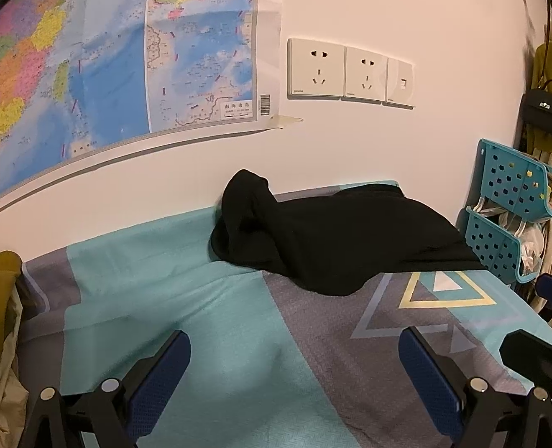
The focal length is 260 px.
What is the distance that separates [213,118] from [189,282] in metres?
0.22

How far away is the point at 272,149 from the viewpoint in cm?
38.6

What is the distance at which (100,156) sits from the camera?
287 mm

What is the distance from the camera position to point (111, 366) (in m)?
0.20

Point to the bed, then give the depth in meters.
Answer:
(251, 410), 0.173 meters

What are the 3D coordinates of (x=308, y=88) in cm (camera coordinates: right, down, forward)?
(4.7, -21.0, 35.7)

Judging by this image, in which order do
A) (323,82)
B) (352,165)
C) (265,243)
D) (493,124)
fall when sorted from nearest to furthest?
(265,243) → (323,82) → (352,165) → (493,124)

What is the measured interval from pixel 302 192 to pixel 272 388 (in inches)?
12.30

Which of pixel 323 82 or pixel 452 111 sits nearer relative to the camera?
pixel 323 82

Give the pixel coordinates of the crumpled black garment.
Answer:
[334, 243]

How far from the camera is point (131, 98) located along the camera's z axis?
272 mm

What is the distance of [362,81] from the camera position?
0.38 m

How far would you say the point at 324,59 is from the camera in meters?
0.34

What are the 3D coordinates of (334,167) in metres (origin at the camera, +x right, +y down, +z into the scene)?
(0.101, -0.101, 0.440)

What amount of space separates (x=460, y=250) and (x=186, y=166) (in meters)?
0.44

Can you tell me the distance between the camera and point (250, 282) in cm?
30.9

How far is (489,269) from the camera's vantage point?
62.1 cm

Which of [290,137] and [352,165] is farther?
[352,165]

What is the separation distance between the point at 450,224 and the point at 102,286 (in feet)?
1.89
